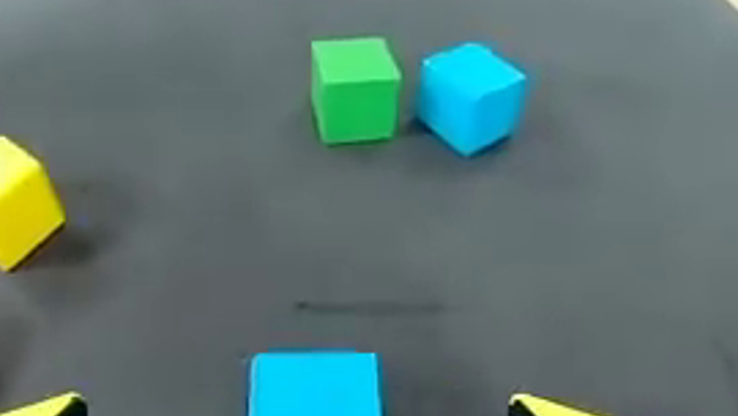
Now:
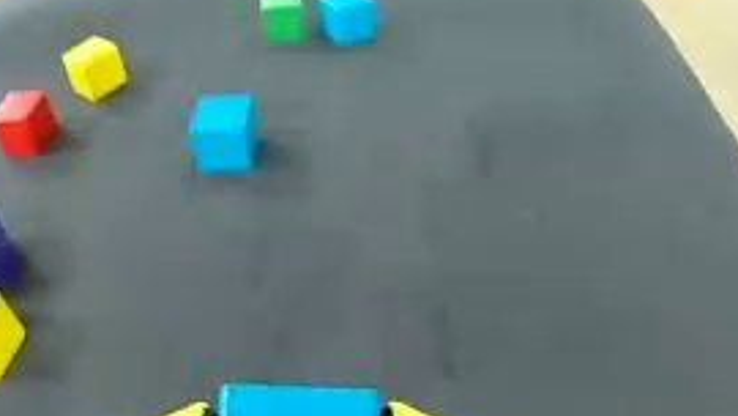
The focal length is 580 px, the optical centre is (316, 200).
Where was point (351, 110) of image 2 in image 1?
[524, 319]
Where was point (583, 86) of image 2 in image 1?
out of view
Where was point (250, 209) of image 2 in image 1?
out of view
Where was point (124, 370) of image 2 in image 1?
out of view
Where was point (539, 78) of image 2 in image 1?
out of view
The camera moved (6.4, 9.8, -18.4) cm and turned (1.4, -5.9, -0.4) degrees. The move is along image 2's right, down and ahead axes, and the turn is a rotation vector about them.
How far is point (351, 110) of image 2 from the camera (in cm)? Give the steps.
In image 1: (524, 319)
Lens distortion: too large to triangulate
Depth ≈ 35.1 cm
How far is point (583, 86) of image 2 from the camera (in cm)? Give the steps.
In image 1: out of view, so can't triangulate
Depth ≈ 35.9 cm
